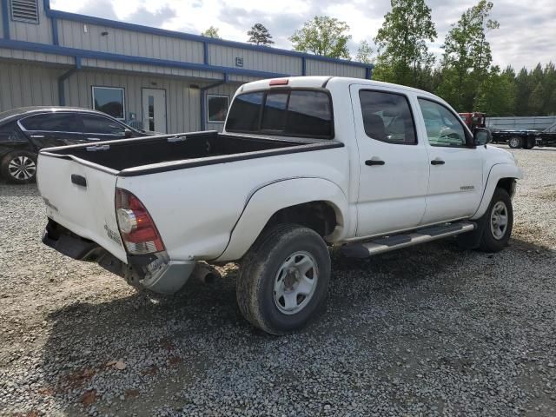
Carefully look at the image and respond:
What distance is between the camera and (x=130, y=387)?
2.87 m

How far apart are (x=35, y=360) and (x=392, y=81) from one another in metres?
36.8

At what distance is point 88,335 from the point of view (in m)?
3.50

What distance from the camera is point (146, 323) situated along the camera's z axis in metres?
3.72

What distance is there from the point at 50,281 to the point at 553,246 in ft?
20.8

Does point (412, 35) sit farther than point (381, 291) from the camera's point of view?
Yes

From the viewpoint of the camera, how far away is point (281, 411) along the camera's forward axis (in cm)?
266

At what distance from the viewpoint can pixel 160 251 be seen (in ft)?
9.51

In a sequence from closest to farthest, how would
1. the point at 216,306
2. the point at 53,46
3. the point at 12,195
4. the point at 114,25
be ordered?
the point at 216,306, the point at 12,195, the point at 53,46, the point at 114,25

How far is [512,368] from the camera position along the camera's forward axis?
317cm

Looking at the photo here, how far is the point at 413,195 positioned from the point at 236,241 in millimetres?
2104

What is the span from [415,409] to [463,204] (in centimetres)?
305

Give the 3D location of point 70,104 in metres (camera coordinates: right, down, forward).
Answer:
(-6.71, -3.36, 14.59)

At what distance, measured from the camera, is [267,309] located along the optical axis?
3.37m

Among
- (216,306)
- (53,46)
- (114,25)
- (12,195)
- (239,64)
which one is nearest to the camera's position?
(216,306)

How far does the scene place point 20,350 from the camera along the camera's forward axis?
10.6ft

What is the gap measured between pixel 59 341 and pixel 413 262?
3.87 metres

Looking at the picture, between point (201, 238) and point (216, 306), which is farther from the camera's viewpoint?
point (216, 306)

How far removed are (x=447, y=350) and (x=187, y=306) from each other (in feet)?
7.26

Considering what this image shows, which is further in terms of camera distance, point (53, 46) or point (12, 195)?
point (53, 46)

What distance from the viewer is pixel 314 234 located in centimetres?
359

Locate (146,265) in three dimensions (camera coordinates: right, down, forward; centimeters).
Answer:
(-85, 37, 292)

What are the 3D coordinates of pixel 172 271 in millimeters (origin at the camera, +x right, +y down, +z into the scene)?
(-689, 411, 2943)
